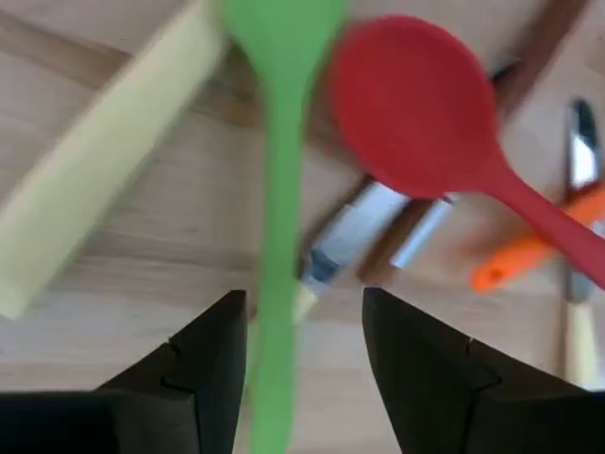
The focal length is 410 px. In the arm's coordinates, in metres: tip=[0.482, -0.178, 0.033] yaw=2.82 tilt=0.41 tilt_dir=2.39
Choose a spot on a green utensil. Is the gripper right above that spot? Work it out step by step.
Green utensil: at (280, 189)
Going straight down, the gripper lands at: (280, 273)
Offset right in the picture: about 0.000 m
Offset up in the picture: about 0.026 m
Picture right, in the arm's axes = (cos(yaw), sin(yaw)) = (cos(2.82), sin(2.82)) = (-0.949, 0.316)
Picture up, in the arm's axes = (-sin(yaw), cos(yaw)) = (-0.316, -0.949)
Move = offset right * picture right + offset up * picture up = 0.000 * (-0.949, 0.316) + 0.026 * (-0.316, -0.949) = (-0.008, -0.025) m
New position = tip + move = (0.482, -0.178) + (-0.008, -0.025) = (0.474, -0.203) m
Distance to move = sqrt((-0.008)^2 + (-0.025)^2) = 0.026 m
Lined up (within 0.02 m)? 0.026 >= 0.02, so no
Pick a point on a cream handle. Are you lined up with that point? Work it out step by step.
Cream handle: at (86, 165)
Going straight down, the gripper lands at: (280, 273)
Offset right in the picture: about -0.047 m
Offset up in the picture: about 0.037 m
Picture right, in the arm's axes = (cos(yaw), sin(yaw)) = (cos(2.82), sin(2.82)) = (-0.949, 0.316)
Picture up, in the arm's axes = (-sin(yaw), cos(yaw)) = (-0.316, -0.949)
Move = offset right * picture right + offset up * picture up = -0.047 * (-0.949, 0.316) + 0.037 * (-0.316, -0.949) = (0.033, -0.050) m
New position = tip + move = (0.482, -0.178) + (0.033, -0.050) = (0.515, -0.228) m
Distance to move = sqrt(0.033^2 + (-0.050)^2) = 0.060 m
Lined up (within 0.02 m)? 0.060 >= 0.02, so no
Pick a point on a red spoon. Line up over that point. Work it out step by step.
Red spoon: at (412, 106)
Going straight down, the gripper lands at: (280, 273)
Offset right in the picture: about 0.039 m
Offset up in the picture: about 0.046 m
Picture right, in the arm's axes = (cos(yaw), sin(yaw)) = (cos(2.82), sin(2.82)) = (-0.949, 0.316)
Picture up, in the arm's axes = (-sin(yaw), cos(yaw)) = (-0.316, -0.949)
Move = offset right * picture right + offset up * picture up = 0.039 * (-0.949, 0.316) + 0.046 * (-0.316, -0.949) = (-0.052, -0.031) m
New position = tip + move = (0.482, -0.178) + (-0.052, -0.031) = (0.430, -0.209) m
Distance to move = sqrt((-0.052)^2 + (-0.031)^2) = 0.061 m
Lined up before moving (within 0.02 m)? 0.061 >= 0.02, so no
